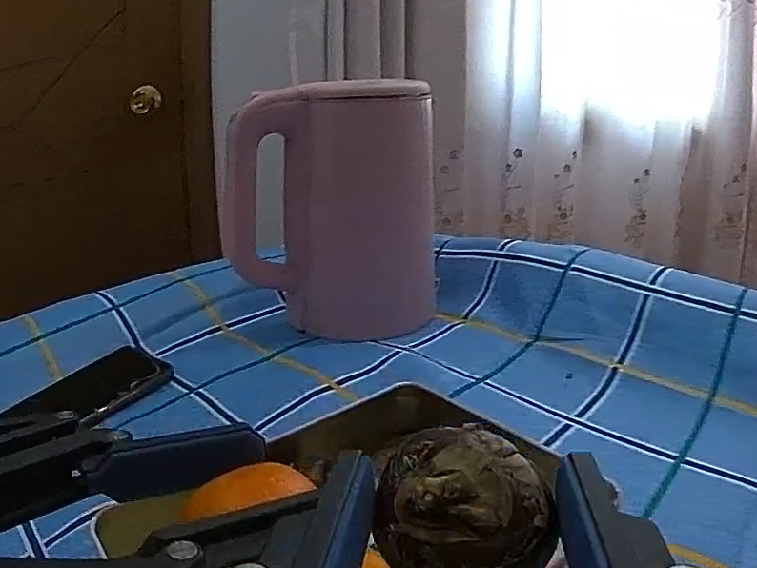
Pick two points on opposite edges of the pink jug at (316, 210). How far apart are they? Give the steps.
Physical span ≈ 17.7 cm
Opposite edges: (221, 212), (432, 208)
Span in pixels = √((432 - 221)² + (212 - 208)²) = 211 px
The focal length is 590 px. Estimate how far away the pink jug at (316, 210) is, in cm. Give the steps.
Depth = focal length × physical span / span in pixels = 590 × 17.7 / 211 = 49.5 cm
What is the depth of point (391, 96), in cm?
43.7
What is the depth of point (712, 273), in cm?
141.9
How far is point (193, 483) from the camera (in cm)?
16.3
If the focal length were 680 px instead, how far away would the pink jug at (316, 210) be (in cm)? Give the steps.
Depth = focal length × physical span / span in pixels = 680 × 17.7 / 211 = 57.0 cm
